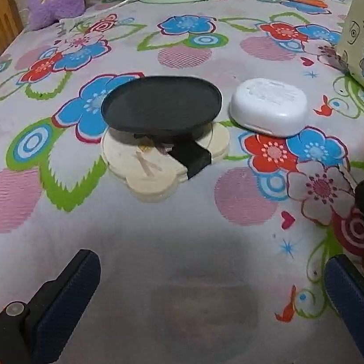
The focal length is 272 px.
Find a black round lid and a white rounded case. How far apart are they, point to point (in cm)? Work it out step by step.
Black round lid: at (162, 105), depth ~ 15.4 cm
White rounded case: at (269, 106), depth ~ 16.0 cm
Difference across the image ~ 6.5 cm
Depth difference = 16.0 - 15.4 = 0.6 cm
Distance = sqrt(difference across the image**2 + depth difference**2) = sqrt(6.5**2 + 0.6**2) = 6.5 cm
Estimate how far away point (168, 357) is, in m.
0.093
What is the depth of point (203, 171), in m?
0.156
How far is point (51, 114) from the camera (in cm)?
20.0
